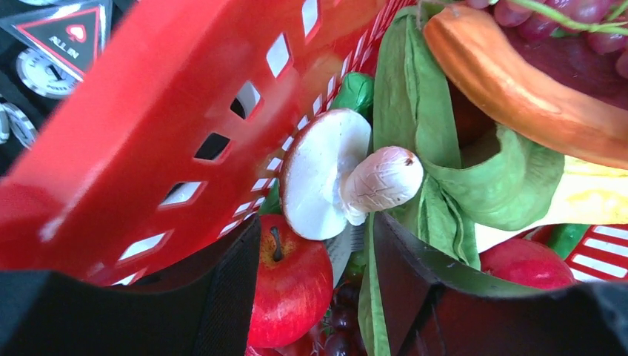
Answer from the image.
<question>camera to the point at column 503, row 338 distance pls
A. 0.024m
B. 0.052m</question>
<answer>B.</answer>
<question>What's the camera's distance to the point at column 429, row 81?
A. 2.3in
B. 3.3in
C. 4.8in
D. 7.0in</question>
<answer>D.</answer>
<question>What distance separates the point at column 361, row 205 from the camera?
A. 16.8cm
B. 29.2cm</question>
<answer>A.</answer>
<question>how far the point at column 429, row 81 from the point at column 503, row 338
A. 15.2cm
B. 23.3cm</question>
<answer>A.</answer>
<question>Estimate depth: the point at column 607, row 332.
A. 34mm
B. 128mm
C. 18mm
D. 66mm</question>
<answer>A.</answer>
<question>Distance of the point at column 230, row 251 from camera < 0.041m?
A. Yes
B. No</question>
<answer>B.</answer>
